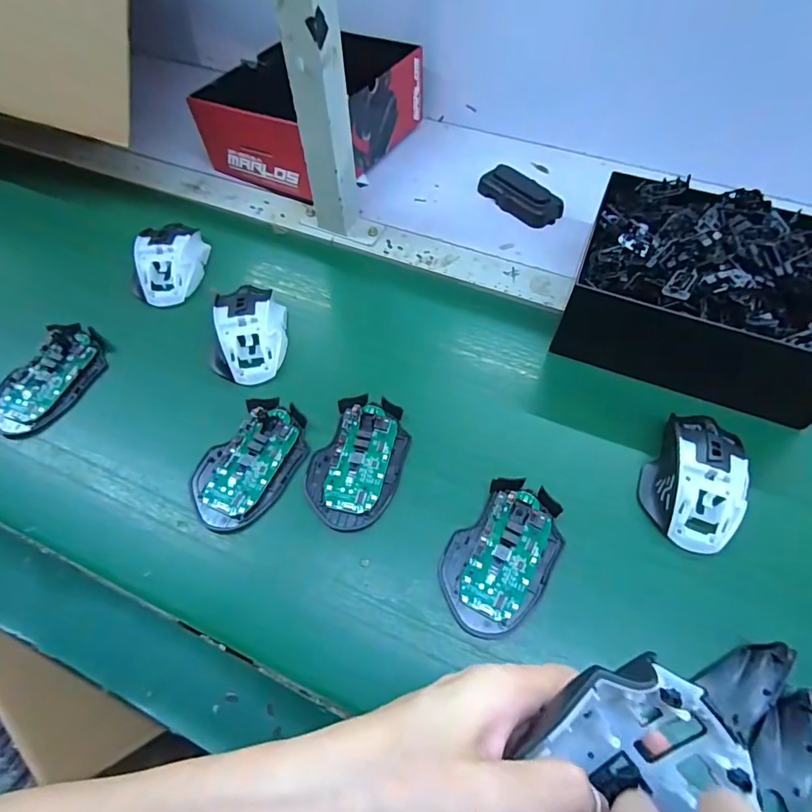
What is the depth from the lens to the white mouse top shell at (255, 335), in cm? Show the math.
Edges: (249, 284), (249, 385)
Actual size across the view: about 9.8 cm
Size in the image = 385 - 284 = 101 px
Focal length: about 480 px
Distance = focal length * actual size / size in the image = 480 * 9.8 / 101 = 46.6 cm
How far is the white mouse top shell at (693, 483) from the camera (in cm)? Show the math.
Edges: (694, 415), (694, 554)
Actual size across the view: about 11.0 cm
Size in the image = 554 - 415 = 139 px
Distance = focal length * actual size / size in the image = 480 * 11.0 / 139 = 38.0 cm
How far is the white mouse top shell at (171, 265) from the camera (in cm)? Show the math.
Edges: (170, 223), (170, 307)
Actual size across the view: about 9.0 cm
Size in the image = 307 - 223 = 84 px
Distance = focal length * actual size / size in the image = 480 * 9.0 / 84 = 51.4 cm
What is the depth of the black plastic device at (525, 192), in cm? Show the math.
Edges: (483, 174), (558, 219)
Actual size across the view: about 10.6 cm
Size in the image = sqrt((558 - 483)^2 + (219 - 174)^2) = 87 px
Distance = focal length * actual size / size in the image = 480 * 10.6 / 87 = 58.5 cm
